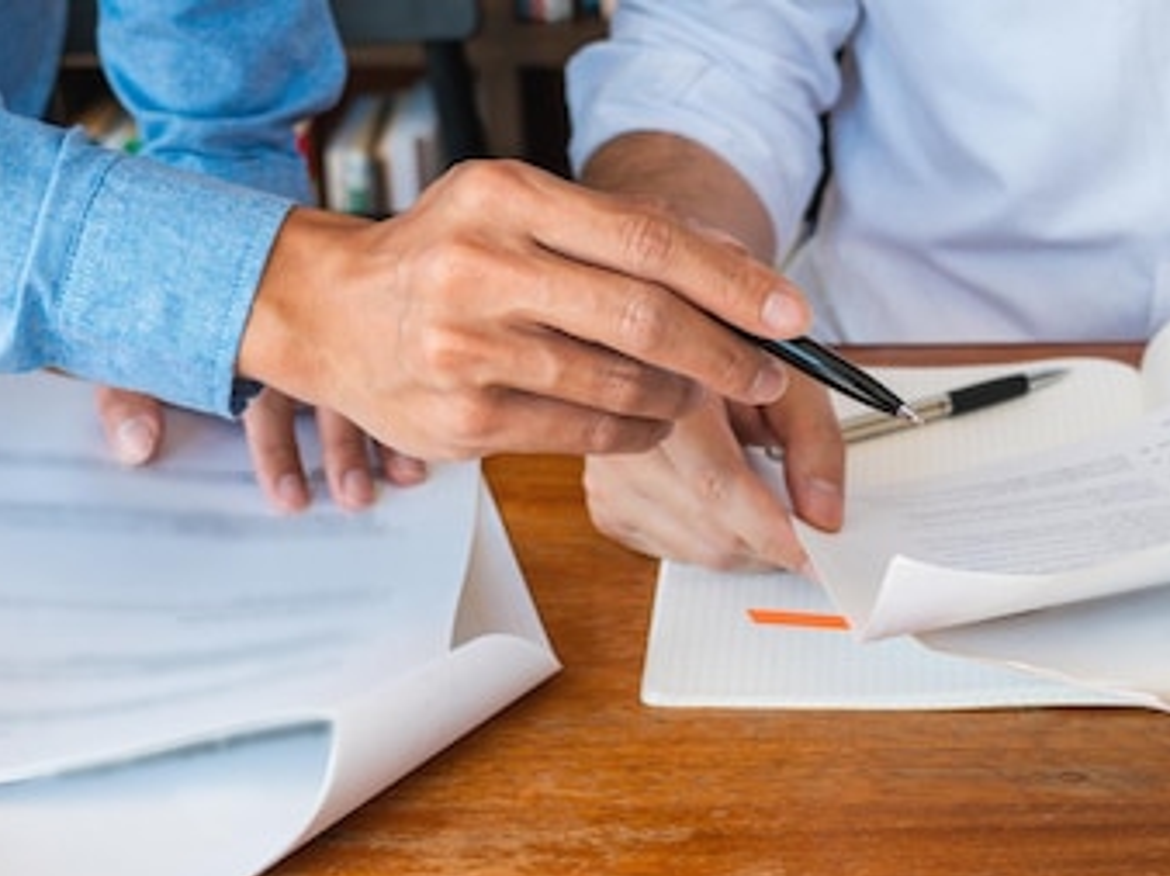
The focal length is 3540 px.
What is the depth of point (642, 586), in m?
1.41
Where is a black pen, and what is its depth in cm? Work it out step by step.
Pixel: (960, 403)
Opposite edges: (846, 434), (1067, 372)
Apparent size = √((1067 - 846)² + (434 - 372)²) = 230 px
Physical size ≈ 9.8 cm
Depth = focal length × physical size / apparent size = 3540 × 9.8 / 230 = 150.8 cm
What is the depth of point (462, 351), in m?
1.24
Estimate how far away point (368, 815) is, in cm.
126.2
